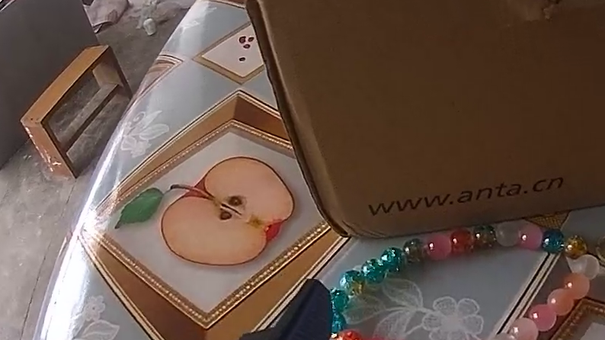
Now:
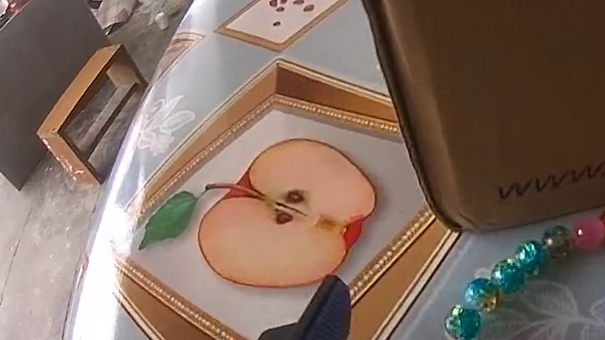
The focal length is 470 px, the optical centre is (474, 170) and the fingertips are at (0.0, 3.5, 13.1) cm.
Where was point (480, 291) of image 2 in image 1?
[351, 279]
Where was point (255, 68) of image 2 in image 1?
[220, 95]
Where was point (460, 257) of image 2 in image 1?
[346, 255]
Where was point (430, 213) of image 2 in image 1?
[327, 221]
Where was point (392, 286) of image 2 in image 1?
[294, 271]
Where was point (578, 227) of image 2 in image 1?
[431, 241]
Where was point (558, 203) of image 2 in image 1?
[422, 222]
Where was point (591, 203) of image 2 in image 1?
[449, 225]
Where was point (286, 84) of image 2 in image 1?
[242, 112]
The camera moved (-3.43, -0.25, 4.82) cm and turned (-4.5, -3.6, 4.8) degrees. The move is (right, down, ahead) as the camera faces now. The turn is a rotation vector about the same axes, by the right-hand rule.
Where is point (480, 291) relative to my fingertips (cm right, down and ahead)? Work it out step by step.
Same point in image 1: (351, 279)
Lens distortion: too large to triangulate
Estimated depth: about 12.6 cm
Right of the camera = (x - centre x) * depth / focal length = (480 - 474) * 12.6 / 470 = 0.2 cm
Down from the camera = (y - centre y) * depth / focal length = (291 - 170) * 12.6 / 470 = 3.2 cm
From the fingertips = (right, down, depth) - fingertips = (0.2, 3.2, 12.6) - (0.0, 3.5, 13.1) = (0.2, -0.3, -0.5) cm
Would the fingertips close on that exact spot? yes
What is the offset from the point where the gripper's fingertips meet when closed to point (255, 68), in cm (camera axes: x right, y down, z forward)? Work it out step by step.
Same point in image 1: (220, 95)
Lens distortion: too large to triangulate
Estimated depth: about 21.3 cm
Right of the camera: about -11.0 cm
Down from the camera: about -5.1 cm
From the fingertips = (right, down, depth) - fingertips = (-11.0, -5.1, 21.3) - (0.0, 3.5, 13.1) = (-11.0, -8.6, 8.2) cm
Would the fingertips close on that exact spot? no
